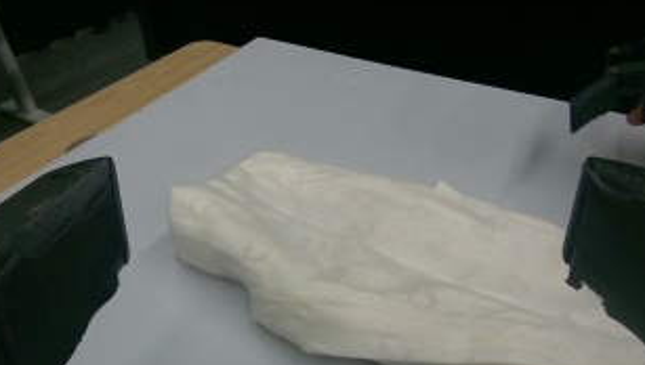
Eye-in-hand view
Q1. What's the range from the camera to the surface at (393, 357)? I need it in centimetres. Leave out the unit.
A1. 20.2

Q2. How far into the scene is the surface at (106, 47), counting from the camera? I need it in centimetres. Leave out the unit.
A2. 218.7

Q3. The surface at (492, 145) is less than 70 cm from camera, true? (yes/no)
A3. yes

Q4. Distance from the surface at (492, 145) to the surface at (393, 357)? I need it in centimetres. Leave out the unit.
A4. 24.1

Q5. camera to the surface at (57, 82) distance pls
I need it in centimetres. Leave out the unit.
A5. 190.0

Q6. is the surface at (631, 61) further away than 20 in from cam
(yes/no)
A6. no

